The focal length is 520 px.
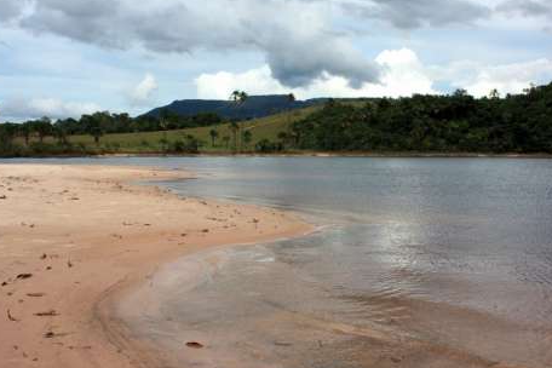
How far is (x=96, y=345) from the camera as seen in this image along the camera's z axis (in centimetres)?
703

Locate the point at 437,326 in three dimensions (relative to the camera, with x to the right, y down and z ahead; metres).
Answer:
(2.63, 2.32, 8.40)

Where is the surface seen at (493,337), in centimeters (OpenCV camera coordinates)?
(334, 236, 788)

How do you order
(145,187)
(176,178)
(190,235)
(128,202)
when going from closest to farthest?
(190,235) → (128,202) → (145,187) → (176,178)

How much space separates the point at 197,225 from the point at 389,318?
1110cm

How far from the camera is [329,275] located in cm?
1212

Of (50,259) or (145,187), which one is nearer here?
(50,259)

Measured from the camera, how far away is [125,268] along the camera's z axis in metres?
11.9

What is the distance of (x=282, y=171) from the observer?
77.3 m

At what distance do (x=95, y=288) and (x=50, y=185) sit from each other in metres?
26.3

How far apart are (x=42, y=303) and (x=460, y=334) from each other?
6696 mm

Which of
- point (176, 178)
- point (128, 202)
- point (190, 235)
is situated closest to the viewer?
point (190, 235)

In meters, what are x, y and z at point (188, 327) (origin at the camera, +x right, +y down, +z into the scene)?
(-1.35, 2.21, 8.20)

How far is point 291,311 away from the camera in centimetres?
919

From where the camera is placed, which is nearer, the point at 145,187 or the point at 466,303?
the point at 466,303

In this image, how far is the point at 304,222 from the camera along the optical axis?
21.5 m

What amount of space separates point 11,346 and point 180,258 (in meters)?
6.73

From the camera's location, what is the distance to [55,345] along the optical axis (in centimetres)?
688

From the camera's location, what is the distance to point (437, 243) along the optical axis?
16.9 m

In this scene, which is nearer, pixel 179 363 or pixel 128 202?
pixel 179 363

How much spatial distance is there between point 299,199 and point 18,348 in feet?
86.7

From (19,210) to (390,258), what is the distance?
43.9 ft

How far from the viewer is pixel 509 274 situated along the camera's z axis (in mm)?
12501
